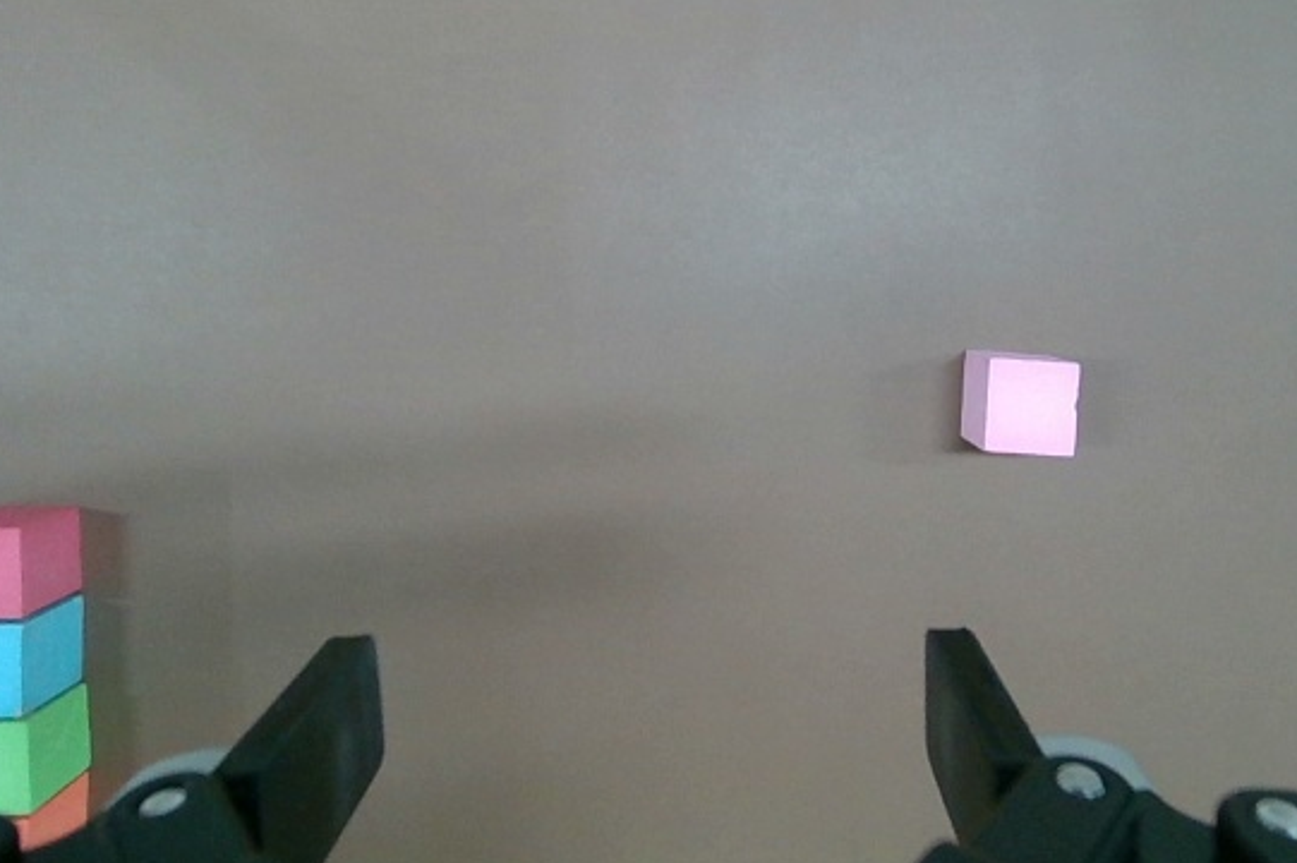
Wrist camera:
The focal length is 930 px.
When the green block at column 5, row 768 is moved to the pink cube at column 1017, row 396, does it go right or left in the photo? right
Against the light blue block at column 5, row 667, is the pink cube at column 1017, row 396 positioned right or left in this shot? right
Does the pink cube at column 1017, row 396 have a width below 1 inch? no
With the green block at column 5, row 768 as the fixed target, is the pink cube at column 1017, row 396 moved down or up in the image? down
